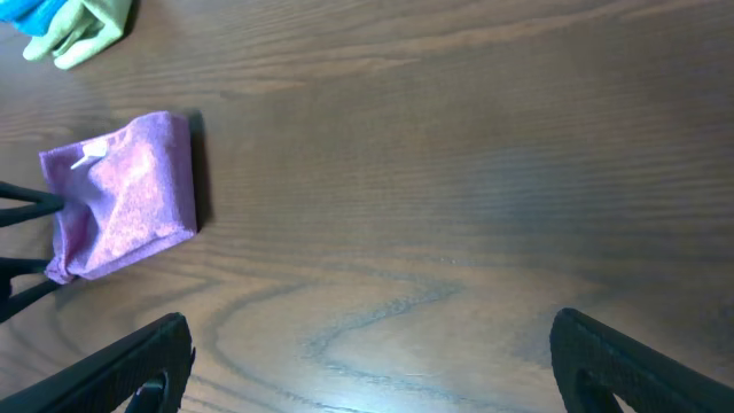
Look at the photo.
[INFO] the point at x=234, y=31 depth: 403 millimetres
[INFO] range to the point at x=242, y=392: 266 millimetres
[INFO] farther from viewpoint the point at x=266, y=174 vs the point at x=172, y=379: The point at x=266, y=174
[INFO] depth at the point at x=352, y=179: 287 millimetres
